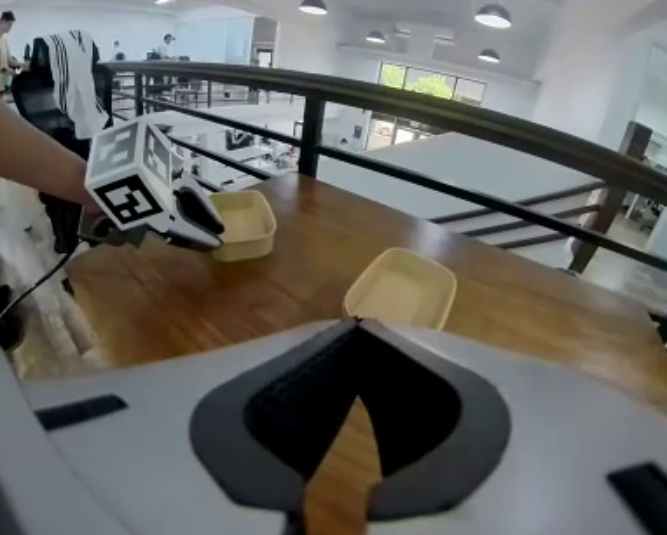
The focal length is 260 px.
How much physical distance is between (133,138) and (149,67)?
4.683 ft

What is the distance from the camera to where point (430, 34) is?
378.3cm

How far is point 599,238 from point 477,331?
543 mm

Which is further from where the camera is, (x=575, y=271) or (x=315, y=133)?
(x=575, y=271)

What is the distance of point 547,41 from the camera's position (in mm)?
2897

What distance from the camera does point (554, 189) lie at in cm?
158.3

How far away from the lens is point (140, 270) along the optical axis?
14.31 inches

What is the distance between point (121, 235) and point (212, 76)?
944 mm

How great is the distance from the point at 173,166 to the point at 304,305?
241mm

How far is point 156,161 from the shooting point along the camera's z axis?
22.2cm

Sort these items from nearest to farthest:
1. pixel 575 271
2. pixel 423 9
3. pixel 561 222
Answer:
pixel 561 222 < pixel 575 271 < pixel 423 9

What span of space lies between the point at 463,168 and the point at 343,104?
1644mm

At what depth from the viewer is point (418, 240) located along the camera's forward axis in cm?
53.0

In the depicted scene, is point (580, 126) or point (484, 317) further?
point (580, 126)

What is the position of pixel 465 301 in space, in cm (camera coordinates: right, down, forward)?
(21.1, 6.3, 40.7)

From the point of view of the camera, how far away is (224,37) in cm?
415.0

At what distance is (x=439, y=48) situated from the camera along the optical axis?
13.050 ft

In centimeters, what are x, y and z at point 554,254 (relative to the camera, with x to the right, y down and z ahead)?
(184.2, -0.4, 180.7)

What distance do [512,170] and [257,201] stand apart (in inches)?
81.21

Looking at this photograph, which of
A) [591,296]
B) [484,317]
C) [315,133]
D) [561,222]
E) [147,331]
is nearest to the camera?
[147,331]

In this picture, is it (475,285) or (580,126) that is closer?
(475,285)

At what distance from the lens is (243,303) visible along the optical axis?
0.36 metres

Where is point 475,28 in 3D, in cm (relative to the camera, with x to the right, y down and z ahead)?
(288.3, -467.7, 339.4)
